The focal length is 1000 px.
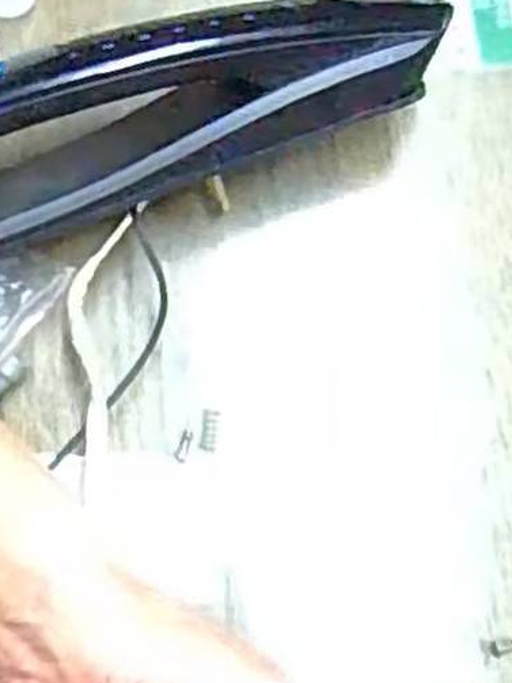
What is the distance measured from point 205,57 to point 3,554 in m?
0.20

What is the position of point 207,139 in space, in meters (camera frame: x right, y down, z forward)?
(-0.020, -0.083, 0.402)

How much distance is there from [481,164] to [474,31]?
0.07m

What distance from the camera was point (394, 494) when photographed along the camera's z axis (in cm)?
44.4

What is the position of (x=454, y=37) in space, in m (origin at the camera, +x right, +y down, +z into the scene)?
(0.099, -0.151, 0.484)

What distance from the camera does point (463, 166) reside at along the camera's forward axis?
47.5 centimetres

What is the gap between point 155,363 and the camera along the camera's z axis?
44.4 centimetres

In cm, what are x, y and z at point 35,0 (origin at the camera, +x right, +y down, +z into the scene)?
(-10.8, -16.7, 47.0)

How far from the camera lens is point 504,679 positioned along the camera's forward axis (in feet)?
1.43

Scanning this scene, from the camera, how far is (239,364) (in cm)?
44.9

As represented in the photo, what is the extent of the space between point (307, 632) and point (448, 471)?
89 mm

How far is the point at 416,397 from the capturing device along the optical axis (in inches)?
17.70

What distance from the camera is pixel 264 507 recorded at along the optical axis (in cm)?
44.1

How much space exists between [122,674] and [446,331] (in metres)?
0.22

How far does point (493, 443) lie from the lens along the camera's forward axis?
1.481 ft

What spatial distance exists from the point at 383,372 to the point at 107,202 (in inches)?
5.66

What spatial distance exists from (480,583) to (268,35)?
0.801 feet

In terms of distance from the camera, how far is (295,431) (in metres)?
0.45
